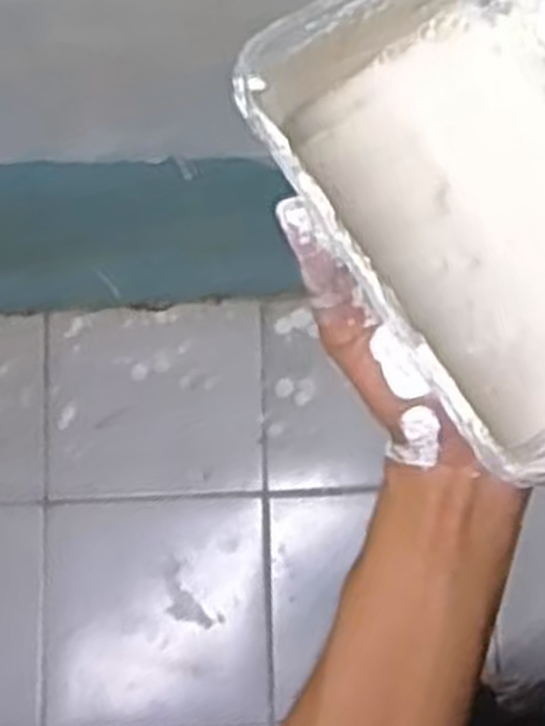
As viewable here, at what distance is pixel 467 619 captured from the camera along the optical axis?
16.20 inches

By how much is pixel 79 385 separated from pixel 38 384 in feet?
0.185

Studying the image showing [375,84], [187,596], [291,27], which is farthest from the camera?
[187,596]

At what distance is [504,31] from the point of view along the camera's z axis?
1.314 feet

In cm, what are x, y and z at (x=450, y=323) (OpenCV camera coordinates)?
(6.3, -1.4, 38.8)

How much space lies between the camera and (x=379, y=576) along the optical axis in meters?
0.417

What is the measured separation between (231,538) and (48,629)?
0.870ft

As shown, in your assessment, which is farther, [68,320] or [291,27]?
[68,320]

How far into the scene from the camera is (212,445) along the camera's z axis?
4.848 feet

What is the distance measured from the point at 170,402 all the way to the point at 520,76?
112.7 cm

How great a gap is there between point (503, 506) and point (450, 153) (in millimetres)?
133

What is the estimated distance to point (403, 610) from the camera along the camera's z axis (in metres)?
0.413

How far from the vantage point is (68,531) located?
149.7 centimetres

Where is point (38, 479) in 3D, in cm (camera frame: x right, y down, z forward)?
(-30.7, 15.5, 151.4)

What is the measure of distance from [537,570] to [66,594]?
2.014 ft

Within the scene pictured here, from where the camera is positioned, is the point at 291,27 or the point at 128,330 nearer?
the point at 291,27

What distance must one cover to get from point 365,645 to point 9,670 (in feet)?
3.828

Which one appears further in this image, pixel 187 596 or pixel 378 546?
pixel 187 596

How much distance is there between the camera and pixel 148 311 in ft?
4.974

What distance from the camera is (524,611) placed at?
1379 mm

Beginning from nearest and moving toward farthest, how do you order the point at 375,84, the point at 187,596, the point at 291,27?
the point at 291,27 < the point at 375,84 < the point at 187,596

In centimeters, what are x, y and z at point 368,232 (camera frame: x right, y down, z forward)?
(3.5, -4.7, 39.7)

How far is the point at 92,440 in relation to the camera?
151.3 cm
